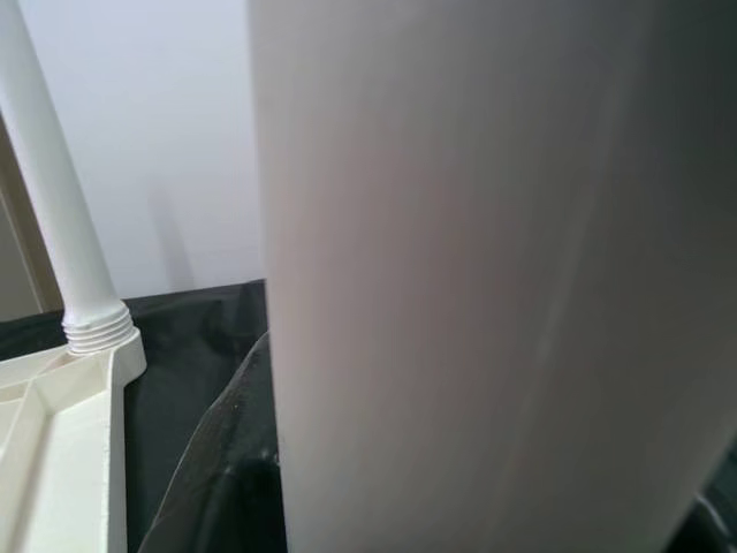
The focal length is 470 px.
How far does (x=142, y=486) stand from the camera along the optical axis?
281mm

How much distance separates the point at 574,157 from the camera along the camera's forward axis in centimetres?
4.8

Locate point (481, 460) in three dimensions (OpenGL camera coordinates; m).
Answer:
(0.016, -0.027, -0.065)

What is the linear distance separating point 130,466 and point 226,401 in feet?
0.94

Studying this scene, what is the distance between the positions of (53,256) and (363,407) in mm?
405

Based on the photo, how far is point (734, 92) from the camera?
0.04 metres

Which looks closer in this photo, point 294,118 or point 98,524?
point 294,118

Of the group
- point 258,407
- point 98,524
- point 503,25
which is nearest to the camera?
point 503,25

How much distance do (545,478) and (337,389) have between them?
0.03 metres

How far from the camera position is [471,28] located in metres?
0.04

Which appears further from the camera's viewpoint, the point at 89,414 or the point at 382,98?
the point at 89,414

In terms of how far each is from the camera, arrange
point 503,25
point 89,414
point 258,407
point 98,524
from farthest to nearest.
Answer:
point 89,414, point 98,524, point 258,407, point 503,25

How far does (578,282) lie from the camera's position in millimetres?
53

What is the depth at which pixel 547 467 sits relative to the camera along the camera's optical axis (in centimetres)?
6.6

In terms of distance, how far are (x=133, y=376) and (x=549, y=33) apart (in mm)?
446

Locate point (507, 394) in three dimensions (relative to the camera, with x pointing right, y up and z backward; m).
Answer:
(0.018, -0.016, -0.060)

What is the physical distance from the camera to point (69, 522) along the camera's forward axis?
26.6cm

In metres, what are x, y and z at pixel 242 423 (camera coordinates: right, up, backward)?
(-0.018, -0.021, -0.065)

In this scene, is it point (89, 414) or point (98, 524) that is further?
point (89, 414)

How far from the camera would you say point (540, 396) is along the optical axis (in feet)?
0.20

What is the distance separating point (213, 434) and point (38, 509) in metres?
0.30

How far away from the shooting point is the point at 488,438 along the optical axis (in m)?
0.06
